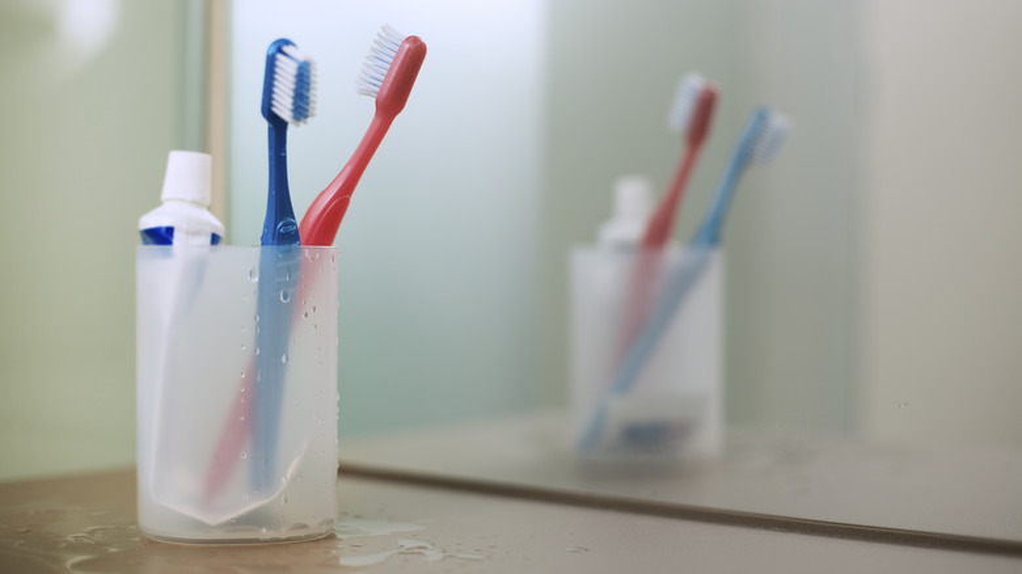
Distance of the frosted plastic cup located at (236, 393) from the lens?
about 0.554 m
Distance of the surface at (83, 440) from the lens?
about 0.725 m
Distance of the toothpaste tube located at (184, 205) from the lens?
about 0.574 m
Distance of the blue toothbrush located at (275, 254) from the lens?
about 0.558 m
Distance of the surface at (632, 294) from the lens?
about 0.792 m
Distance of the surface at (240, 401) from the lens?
about 0.554 m
